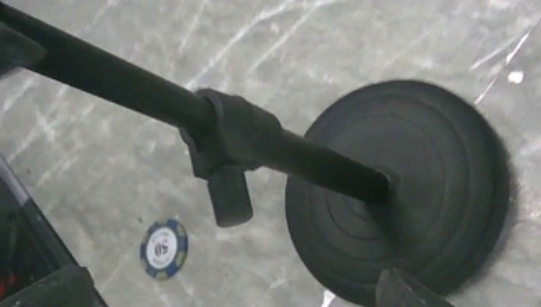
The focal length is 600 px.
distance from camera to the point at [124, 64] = 16.3 centimeters
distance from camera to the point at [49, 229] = 46.7 centimeters
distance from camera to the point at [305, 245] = 31.9 centimeters
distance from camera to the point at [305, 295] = 32.3 centimeters
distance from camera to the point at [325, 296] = 31.6 centimeters
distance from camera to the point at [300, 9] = 38.9 centimeters
